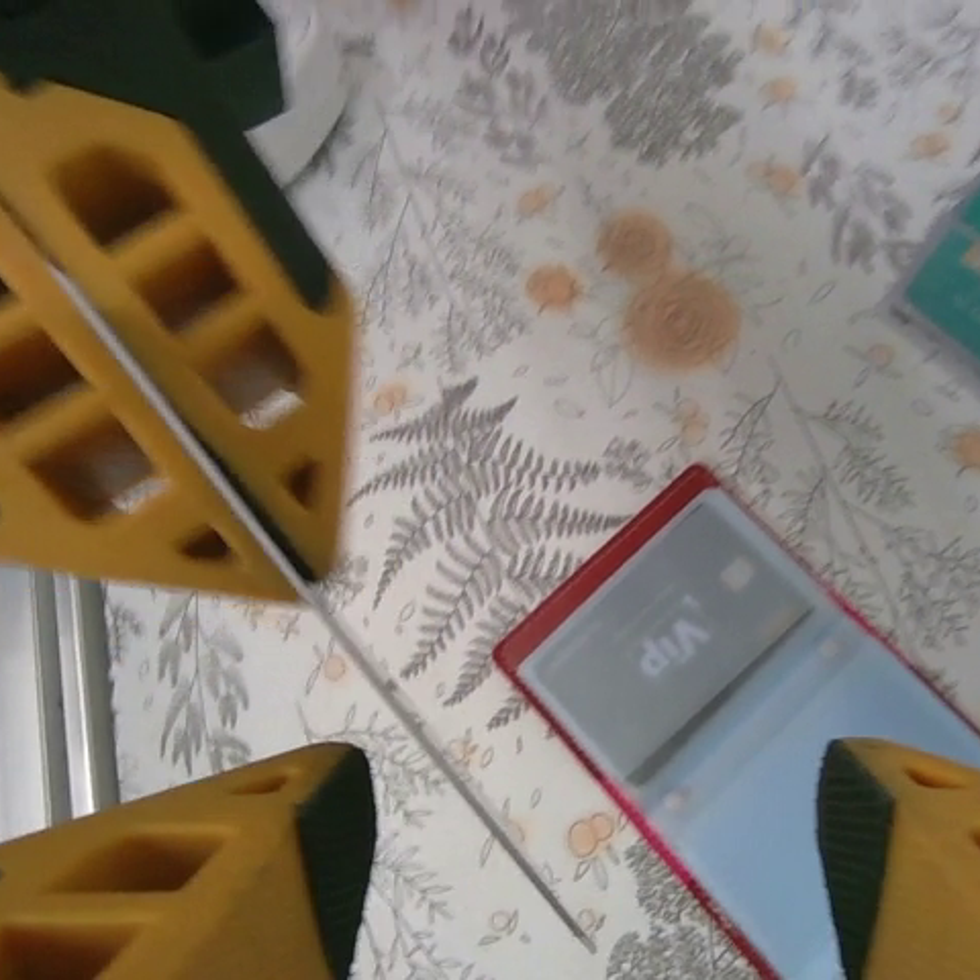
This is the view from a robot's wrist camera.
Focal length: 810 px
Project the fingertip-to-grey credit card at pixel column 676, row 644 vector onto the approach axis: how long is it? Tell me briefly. Approximately 15.6 centimeters.
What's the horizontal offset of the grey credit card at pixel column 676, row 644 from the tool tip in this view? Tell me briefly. 2.8 centimeters right, approximately.
